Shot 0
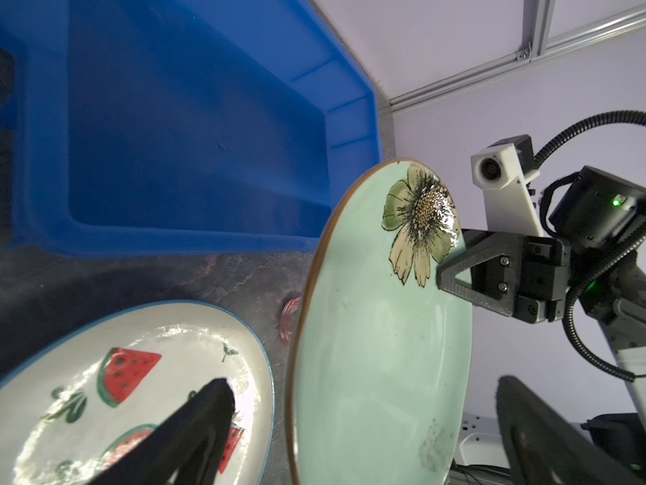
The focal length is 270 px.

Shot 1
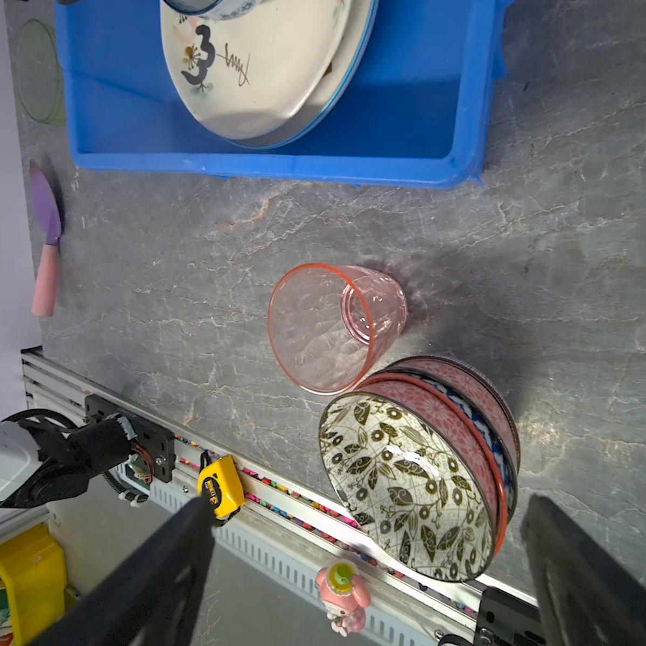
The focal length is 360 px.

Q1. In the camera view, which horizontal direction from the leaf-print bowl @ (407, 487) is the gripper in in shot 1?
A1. left

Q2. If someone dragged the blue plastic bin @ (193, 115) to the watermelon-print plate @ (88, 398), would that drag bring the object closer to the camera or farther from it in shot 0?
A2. closer

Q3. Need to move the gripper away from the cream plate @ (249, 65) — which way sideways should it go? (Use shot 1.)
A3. right

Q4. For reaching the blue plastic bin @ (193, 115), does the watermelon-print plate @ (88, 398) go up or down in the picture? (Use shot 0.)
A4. up

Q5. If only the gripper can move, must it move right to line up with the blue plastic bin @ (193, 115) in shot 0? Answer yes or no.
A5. no

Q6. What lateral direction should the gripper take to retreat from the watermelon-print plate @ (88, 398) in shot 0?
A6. right

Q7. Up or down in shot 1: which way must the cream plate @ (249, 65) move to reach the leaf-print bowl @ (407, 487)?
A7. down

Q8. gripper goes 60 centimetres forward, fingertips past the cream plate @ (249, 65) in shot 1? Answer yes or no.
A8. yes

